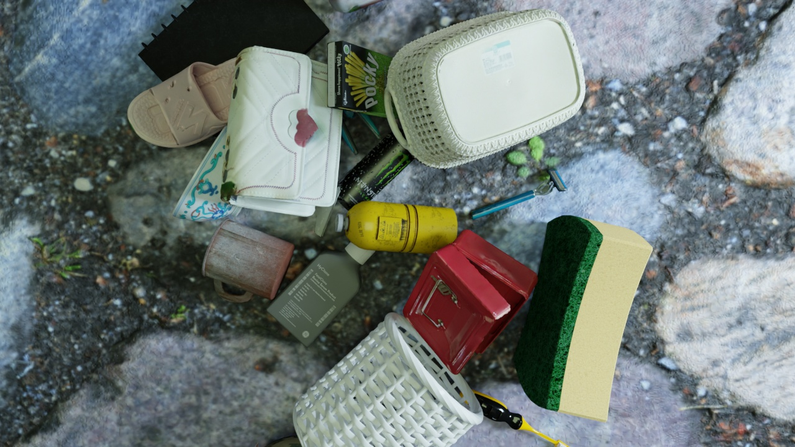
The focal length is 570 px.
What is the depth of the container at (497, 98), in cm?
74.6
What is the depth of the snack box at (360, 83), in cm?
77.5
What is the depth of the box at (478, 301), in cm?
78.1
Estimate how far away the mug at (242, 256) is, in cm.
82.6
